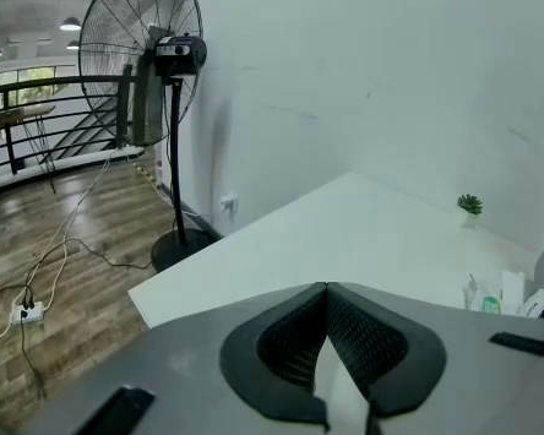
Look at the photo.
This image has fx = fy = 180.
**Question:** How much further away from here is the surface at (352, 180) than the surface at (451, 295) in centimeters? A rough figure will do.
**Answer:** 32 cm.

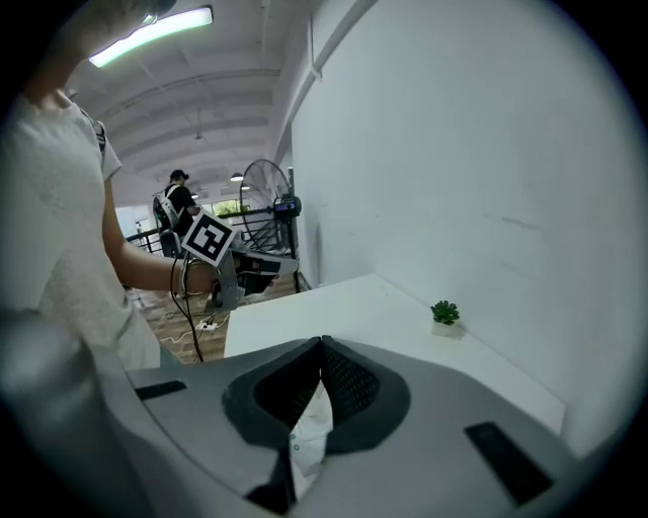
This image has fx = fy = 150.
**Question:** How much further away from here is the surface at (324, 329) than the surface at (339, 362) in centimeters? A rough figure will do.
**Answer:** 31 cm.

